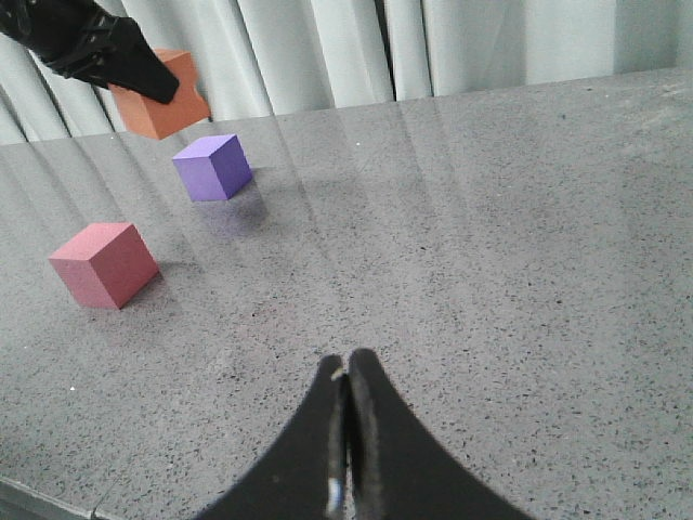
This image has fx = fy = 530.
true width of the pink cube at pixel (106, 262): 8.0 cm
